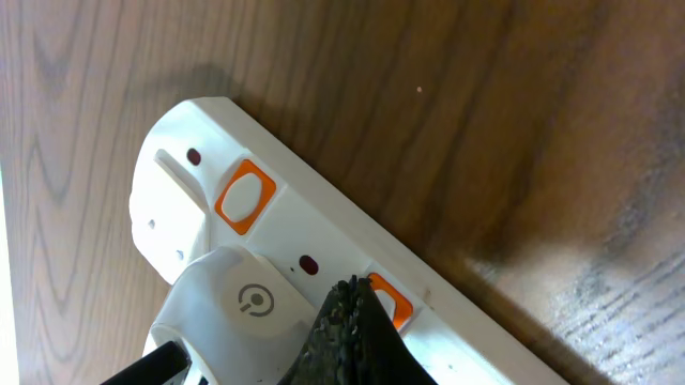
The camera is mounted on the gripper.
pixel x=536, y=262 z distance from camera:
9.5 cm
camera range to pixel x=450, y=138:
9.8 cm
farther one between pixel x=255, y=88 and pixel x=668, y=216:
pixel x=255, y=88
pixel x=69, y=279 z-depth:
28.7 cm
